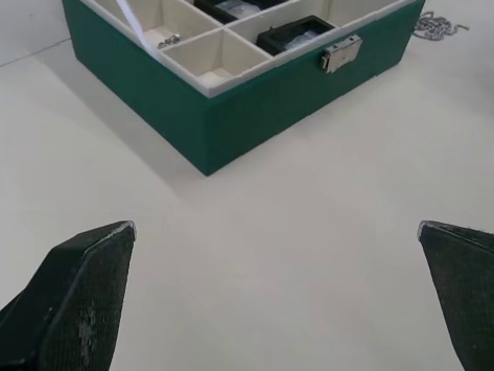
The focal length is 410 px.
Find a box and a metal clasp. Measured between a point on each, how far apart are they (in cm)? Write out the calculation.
Box: pixel (217, 95), depth ≈ 21.8 cm
Metal clasp: pixel (343, 52), depth ≈ 26.6 cm
Difference across the image ≈ 8.8 cm
Depth difference = 26.6 - 21.8 = 4.8 cm
Straight-line distance = sqrt(difference across the image^2 + depth difference^2) = sqrt(8.8^2 + 4.8^2) = 10.0 cm
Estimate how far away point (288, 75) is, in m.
0.25
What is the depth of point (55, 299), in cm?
6.2
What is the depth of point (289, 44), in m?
0.34
